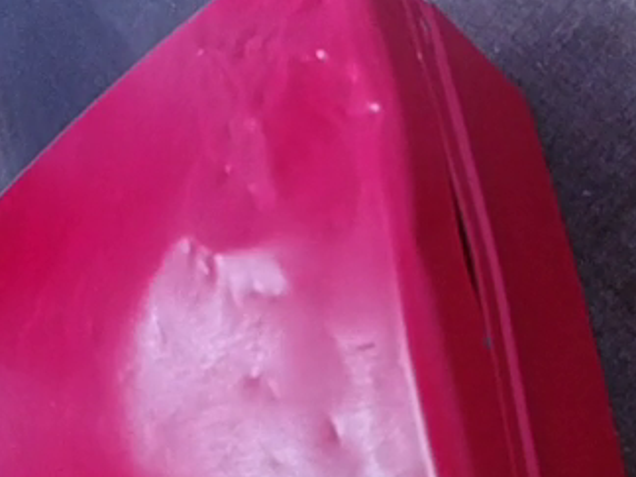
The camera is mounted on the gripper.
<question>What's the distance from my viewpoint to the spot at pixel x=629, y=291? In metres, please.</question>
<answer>0.138</answer>
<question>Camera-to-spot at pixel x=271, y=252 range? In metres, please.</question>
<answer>0.106</answer>
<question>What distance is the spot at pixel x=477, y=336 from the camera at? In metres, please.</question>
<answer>0.090</answer>
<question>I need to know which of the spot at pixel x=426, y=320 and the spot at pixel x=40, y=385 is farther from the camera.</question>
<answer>spot at pixel x=40, y=385</answer>
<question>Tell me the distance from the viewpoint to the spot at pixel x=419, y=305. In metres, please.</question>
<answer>0.087</answer>
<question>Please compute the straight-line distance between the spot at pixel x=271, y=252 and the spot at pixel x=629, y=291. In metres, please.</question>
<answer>0.084</answer>
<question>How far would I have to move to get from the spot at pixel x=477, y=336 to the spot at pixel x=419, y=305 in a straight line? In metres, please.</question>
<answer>0.011</answer>
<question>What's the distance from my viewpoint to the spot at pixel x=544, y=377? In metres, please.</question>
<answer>0.099</answer>
